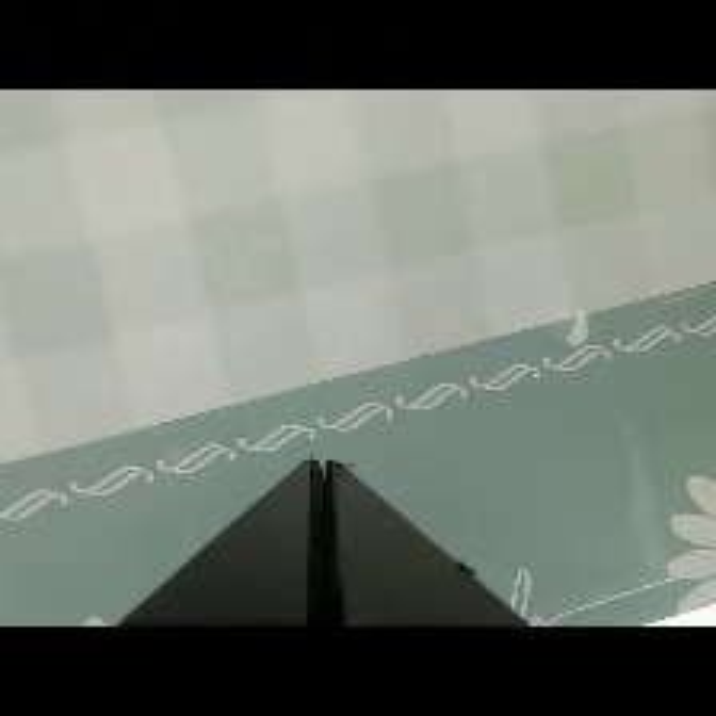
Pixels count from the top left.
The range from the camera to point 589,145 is 34 cm.
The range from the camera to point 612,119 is 34 cm.
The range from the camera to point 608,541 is 36 cm.
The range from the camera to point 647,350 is 35 cm.
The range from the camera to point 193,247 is 32 cm.
